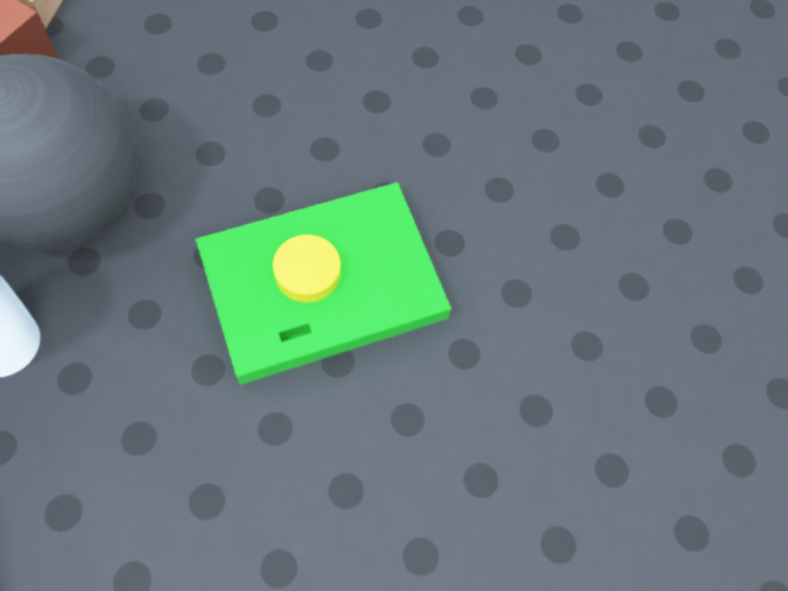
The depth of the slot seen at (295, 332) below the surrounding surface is 7 mm.
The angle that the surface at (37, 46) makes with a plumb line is 0 degrees.
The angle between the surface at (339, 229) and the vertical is 90 degrees.
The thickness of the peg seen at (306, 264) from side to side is 25 mm.
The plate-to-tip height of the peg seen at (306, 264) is 7 mm.
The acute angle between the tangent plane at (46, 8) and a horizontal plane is 90 degrees.
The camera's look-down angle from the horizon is 65 degrees.
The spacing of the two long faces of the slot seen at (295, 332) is 4 mm.
